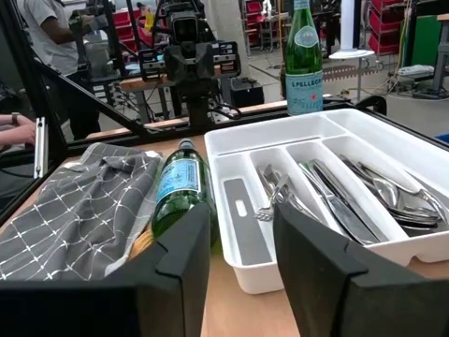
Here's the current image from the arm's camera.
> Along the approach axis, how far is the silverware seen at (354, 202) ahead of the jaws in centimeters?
23.8
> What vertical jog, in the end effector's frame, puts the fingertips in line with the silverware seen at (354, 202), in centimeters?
down by 11.5
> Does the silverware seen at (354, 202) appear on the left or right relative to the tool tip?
right
